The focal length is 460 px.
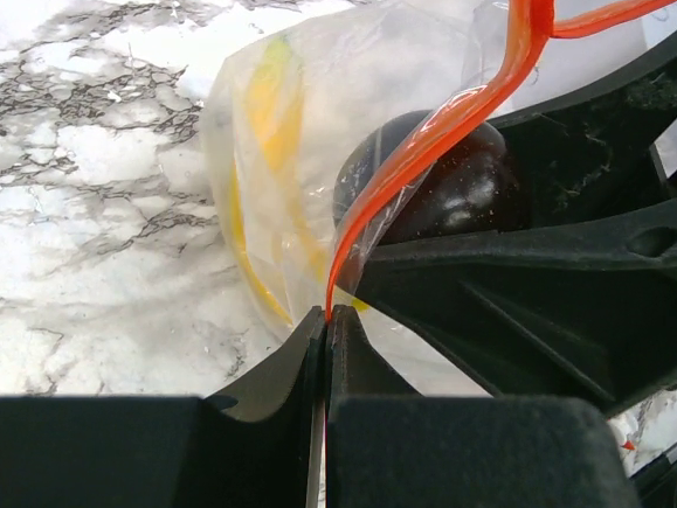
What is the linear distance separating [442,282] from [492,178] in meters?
0.037

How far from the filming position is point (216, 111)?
0.332m

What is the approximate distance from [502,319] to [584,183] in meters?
0.078

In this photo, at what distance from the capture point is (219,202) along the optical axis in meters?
0.314

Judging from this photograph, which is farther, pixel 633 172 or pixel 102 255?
pixel 102 255

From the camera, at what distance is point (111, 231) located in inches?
11.26

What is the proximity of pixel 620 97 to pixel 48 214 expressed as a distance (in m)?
0.294

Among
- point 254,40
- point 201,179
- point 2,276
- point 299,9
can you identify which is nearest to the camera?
point 2,276

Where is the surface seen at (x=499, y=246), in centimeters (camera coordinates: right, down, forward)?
(3.9, -0.2, 10.9)

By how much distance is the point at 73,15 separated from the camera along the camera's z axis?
31.3 cm

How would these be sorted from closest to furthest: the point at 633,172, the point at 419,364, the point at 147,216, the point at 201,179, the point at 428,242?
the point at 428,242, the point at 633,172, the point at 147,216, the point at 201,179, the point at 419,364

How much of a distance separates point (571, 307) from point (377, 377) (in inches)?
2.32

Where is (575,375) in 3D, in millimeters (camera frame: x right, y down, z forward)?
(62, 32, 116)

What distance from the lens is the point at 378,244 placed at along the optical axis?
13.3 cm

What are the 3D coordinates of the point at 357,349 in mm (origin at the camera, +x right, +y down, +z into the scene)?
(4, 21, 103)

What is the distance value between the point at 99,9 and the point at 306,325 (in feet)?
1.039

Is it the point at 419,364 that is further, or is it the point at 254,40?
the point at 254,40

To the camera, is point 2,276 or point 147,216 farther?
point 147,216

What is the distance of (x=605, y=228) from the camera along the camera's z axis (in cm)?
9.9

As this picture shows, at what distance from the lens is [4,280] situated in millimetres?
257

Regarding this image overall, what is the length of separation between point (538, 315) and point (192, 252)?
0.236 meters

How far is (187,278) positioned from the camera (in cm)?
29.6

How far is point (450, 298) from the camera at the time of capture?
12.6cm
